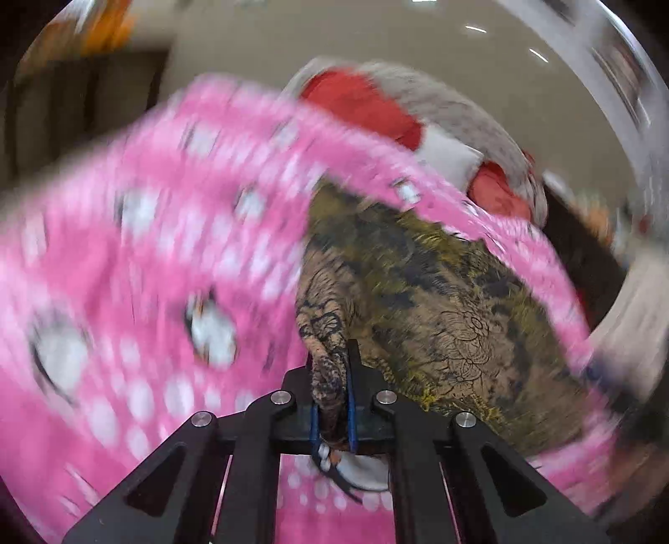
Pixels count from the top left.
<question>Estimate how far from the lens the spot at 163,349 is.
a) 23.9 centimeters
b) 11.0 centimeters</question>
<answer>b</answer>
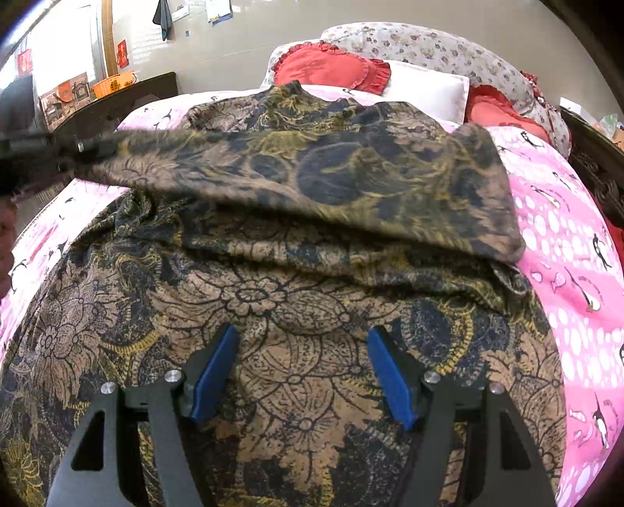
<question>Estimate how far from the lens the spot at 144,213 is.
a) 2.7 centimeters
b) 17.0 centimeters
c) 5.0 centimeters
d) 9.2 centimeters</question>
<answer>b</answer>
